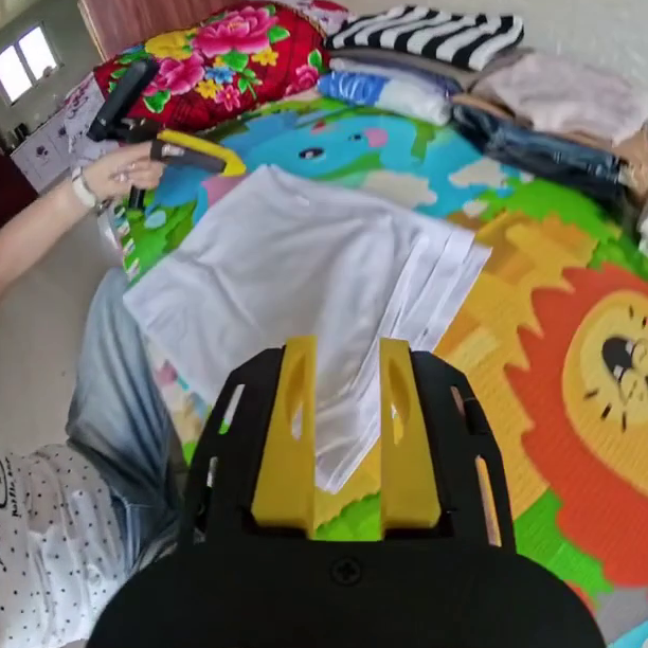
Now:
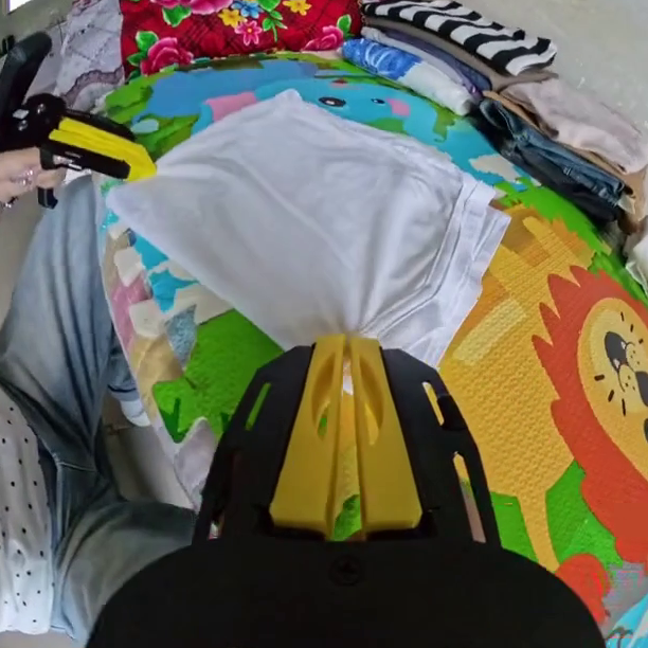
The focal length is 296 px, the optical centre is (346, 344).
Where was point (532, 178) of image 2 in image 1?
[522, 174]
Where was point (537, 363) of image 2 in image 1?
[508, 394]
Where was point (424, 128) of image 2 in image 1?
[401, 154]
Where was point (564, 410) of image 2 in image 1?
[540, 438]
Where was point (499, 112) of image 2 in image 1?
[472, 115]
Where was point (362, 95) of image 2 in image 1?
[340, 136]
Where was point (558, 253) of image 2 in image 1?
[548, 258]
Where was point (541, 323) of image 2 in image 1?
[517, 348]
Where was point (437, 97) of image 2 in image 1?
[415, 113]
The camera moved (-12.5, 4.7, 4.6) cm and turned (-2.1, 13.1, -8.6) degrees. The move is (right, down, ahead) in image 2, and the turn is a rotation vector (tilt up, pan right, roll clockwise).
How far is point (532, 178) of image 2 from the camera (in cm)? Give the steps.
In image 1: (522, 174)
Lens distortion: too large to triangulate
Depth: about 56.8 cm
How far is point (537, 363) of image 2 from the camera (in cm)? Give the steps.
In image 1: (508, 394)
Lens distortion: too large to triangulate
Depth: about 31.4 cm
